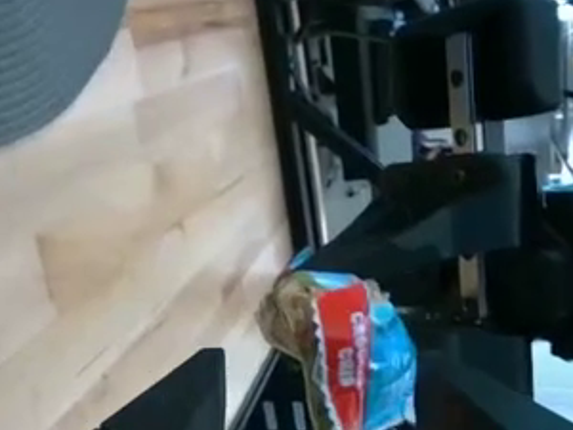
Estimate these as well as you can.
[request] In this picture, how far from the camera is the spot at <423, 239>?
A) 11 cm B) 6 cm C) 20 cm D) 4 cm
[reply] C
[request] In this picture, how far from the camera is the spot at <304, 142>?
A) 72 cm B) 48 cm C) 109 cm D) 32 cm
[reply] A
[request] In this picture, how far from the camera is the spot at <201, 327>?
A) 47 cm B) 25 cm C) 14 cm
[reply] A
[request] In this picture, how far from the camera is the spot at <21, 406>?
A) 27 cm B) 13 cm
[reply] A
